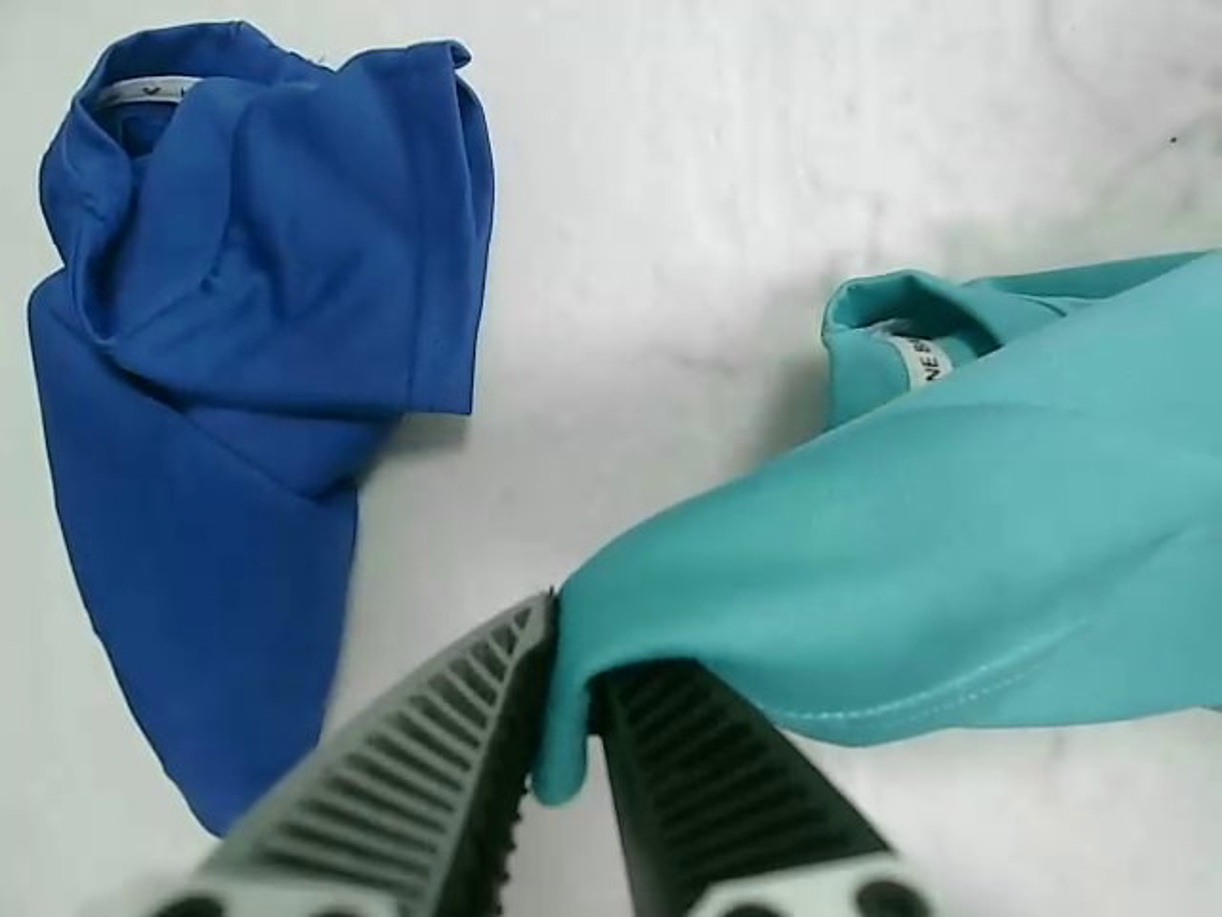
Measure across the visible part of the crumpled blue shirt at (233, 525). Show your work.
Real span ≈ 23.1 cm
Edges: (204, 823), (281, 47)
Apparent span = sqrt((281 - 204)^2 + (823 - 47)^2) = 780 px
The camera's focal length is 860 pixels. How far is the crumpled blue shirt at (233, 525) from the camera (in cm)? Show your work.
Distance from the camera = focal length * real span / apparent span = 860 * 23.1 / 780 = 25.5 cm
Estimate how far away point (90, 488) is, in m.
0.26
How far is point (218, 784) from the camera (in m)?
0.25
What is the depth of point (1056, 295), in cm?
19.7
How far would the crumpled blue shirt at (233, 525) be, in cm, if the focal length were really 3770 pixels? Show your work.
Distance from the camera = focal length * real span / apparent span = 3770 * 23.1 / 780 = 111.7 cm
